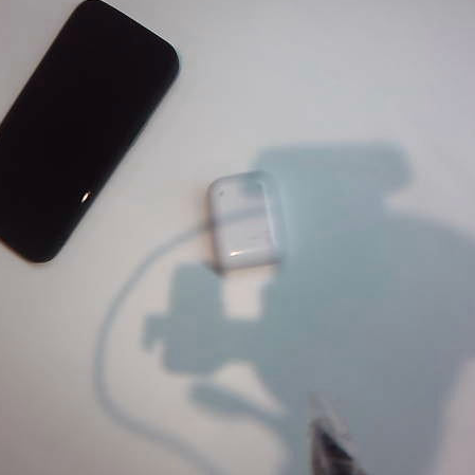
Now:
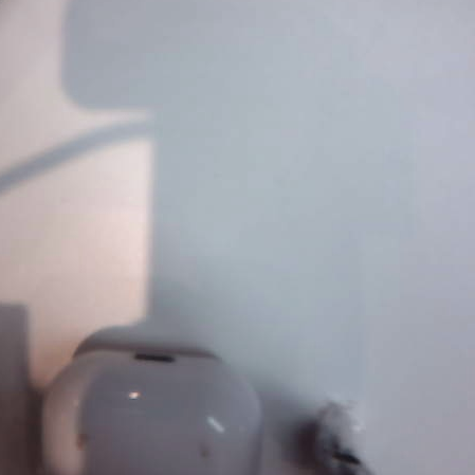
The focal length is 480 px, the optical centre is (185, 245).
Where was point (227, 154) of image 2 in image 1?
[250, 110]
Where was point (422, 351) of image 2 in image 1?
[328, 156]
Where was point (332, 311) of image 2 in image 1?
[296, 151]
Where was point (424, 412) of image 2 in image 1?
[336, 177]
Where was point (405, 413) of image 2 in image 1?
[329, 179]
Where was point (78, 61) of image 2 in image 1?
[198, 95]
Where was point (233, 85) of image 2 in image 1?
[247, 90]
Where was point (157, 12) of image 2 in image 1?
[220, 76]
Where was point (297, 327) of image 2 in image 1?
[285, 160]
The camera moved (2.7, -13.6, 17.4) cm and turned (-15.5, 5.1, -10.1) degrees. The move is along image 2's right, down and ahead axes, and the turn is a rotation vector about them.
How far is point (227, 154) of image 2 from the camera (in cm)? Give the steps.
Match in image 1: (250, 110)
Lens distortion: small
Corrected for the turn = (250, 110) rotated by (15.5, -5.1, 10.1) degrees = (249, -31)
Shift in y = -31 - 154 = -185 px
Pixels from centre = -31 - 245 = -276 px
Depth = (focal length · move down - pixels from centre · move ahead) / shift = (480 · (-13.6) - (-276) · 17.4) / (-185) = (-6528 - (-4802.4)) / (-185) = -1725.6 / (-185) = 9.3 cm
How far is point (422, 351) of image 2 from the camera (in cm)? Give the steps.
Match in image 1: (328, 156)
Lens distortion: small
Corrected for the turn = (328, 156) rotated by (15.5, -5.1, 10.1) degrees = (318, 41)
Shift in y = 41 - 351 = -310 px
Pixels from centre = 41 - 245 = -204 px
Depth = (focal length · move down - pixels from centre · move ahead) / shift = (480 · (-13.6) - (-204) · 17.4) / (-310) = (-6528 - (-3549.6)) / (-310) = -2978.4 / (-310) = 9.6 cm
